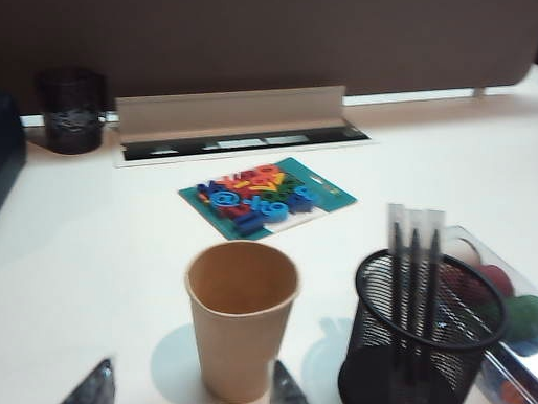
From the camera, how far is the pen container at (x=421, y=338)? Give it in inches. Looking through the camera, the pen container at (x=421, y=338) is about 10.3 in away.
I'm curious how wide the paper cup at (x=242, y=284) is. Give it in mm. The estimated width of the paper cup at (x=242, y=284) is 62 mm.
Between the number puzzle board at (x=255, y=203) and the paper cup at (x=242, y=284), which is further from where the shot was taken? Measured from the camera, the farther of the paper cup at (x=242, y=284) and the number puzzle board at (x=255, y=203) is the number puzzle board.
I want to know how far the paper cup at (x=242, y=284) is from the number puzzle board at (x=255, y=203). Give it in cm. The paper cup at (x=242, y=284) and the number puzzle board at (x=255, y=203) are 19.3 cm apart.
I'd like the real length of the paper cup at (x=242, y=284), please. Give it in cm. The overall length of the paper cup at (x=242, y=284) works out to 10.5 cm.
